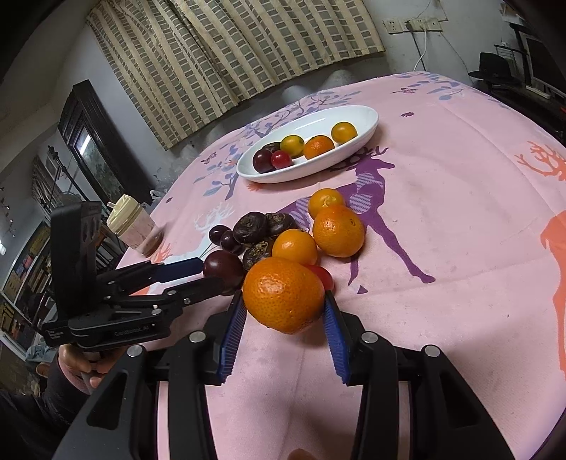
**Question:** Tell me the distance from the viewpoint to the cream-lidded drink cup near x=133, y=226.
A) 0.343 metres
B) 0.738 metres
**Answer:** A) 0.343 metres

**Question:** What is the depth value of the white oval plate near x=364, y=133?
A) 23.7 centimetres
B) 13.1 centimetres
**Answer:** A) 23.7 centimetres

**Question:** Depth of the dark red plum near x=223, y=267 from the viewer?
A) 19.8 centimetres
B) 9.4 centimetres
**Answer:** A) 19.8 centimetres

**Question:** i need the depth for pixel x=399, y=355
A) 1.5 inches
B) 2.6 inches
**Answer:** B) 2.6 inches

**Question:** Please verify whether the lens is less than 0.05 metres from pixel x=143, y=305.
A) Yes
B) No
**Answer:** B) No

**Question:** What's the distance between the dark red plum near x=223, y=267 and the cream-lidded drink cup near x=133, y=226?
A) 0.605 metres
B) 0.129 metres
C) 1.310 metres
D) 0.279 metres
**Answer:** D) 0.279 metres

